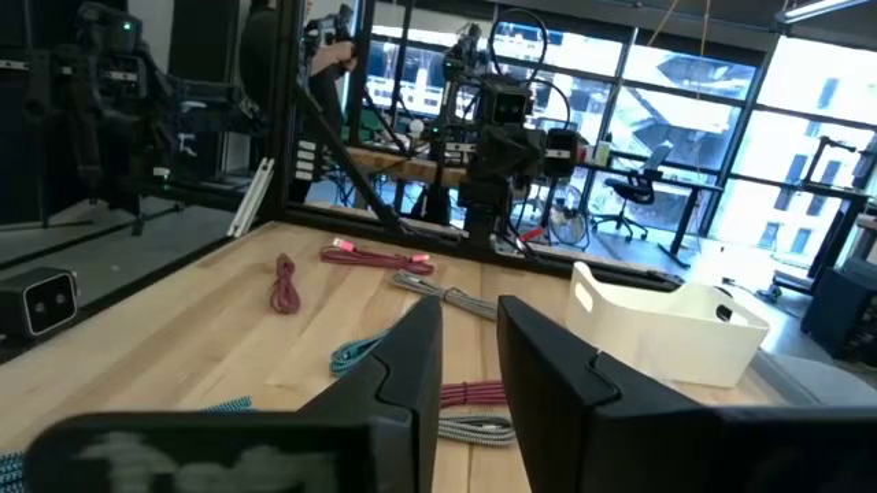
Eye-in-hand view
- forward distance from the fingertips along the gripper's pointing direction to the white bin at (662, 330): 0.311 m
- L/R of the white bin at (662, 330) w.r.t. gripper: Right
